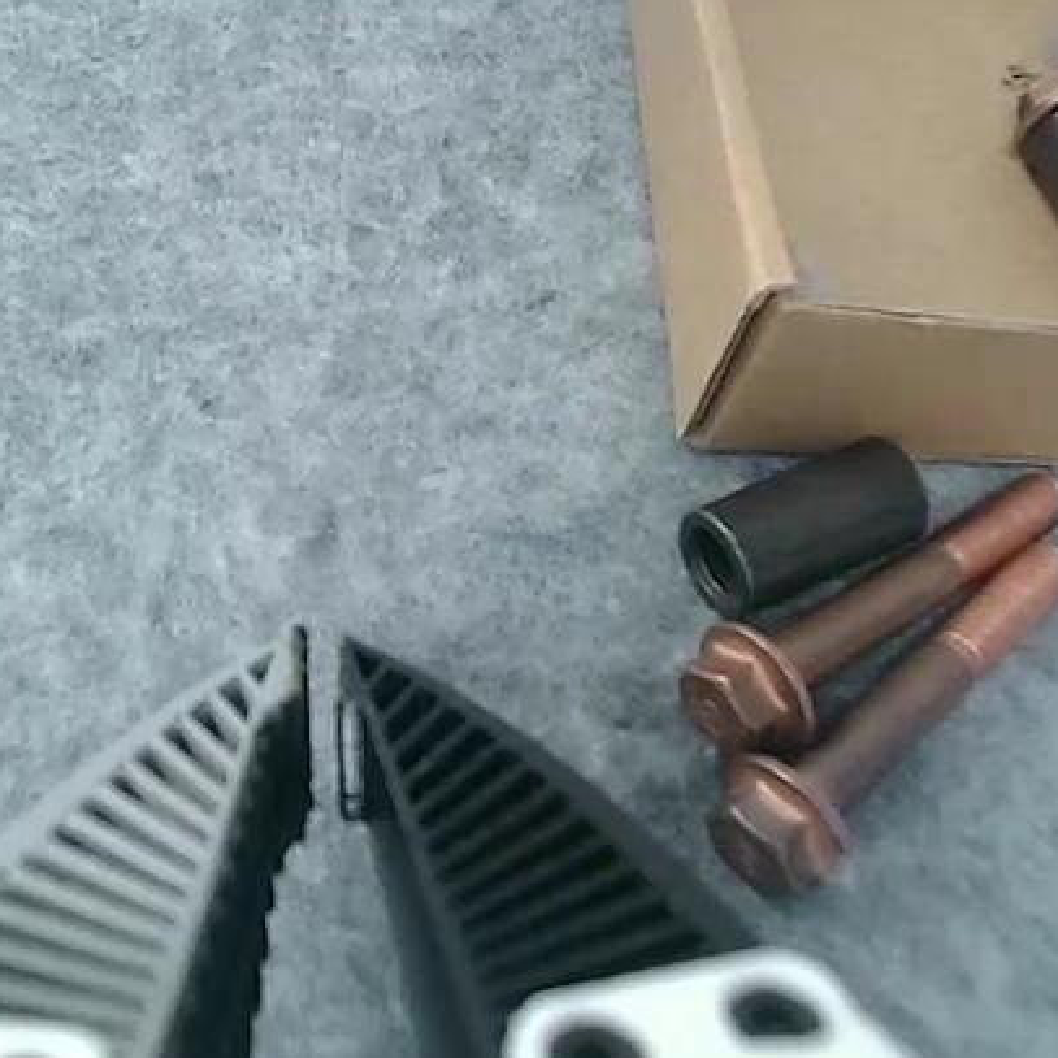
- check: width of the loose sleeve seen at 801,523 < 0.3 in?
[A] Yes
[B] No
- [B]
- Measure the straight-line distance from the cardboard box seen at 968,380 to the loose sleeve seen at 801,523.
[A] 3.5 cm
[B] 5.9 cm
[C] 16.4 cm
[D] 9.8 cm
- [A]
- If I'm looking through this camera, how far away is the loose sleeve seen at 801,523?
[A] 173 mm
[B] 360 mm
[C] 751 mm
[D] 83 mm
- [A]
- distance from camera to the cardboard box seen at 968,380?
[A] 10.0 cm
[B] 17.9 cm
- [B]
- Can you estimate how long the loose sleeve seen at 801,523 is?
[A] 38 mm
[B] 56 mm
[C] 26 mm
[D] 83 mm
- [A]
